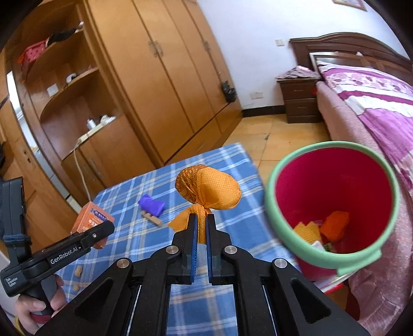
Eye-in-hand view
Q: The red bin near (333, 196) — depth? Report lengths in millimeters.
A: Roughly 297 mm
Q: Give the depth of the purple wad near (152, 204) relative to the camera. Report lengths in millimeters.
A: Roughly 331 mm
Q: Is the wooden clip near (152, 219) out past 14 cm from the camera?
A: Yes
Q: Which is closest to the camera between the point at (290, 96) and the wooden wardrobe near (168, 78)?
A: The wooden wardrobe near (168, 78)
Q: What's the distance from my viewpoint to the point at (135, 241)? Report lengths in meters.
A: Roughly 0.286 m
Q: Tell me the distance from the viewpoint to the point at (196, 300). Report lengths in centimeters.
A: Roughly 16.3 cm
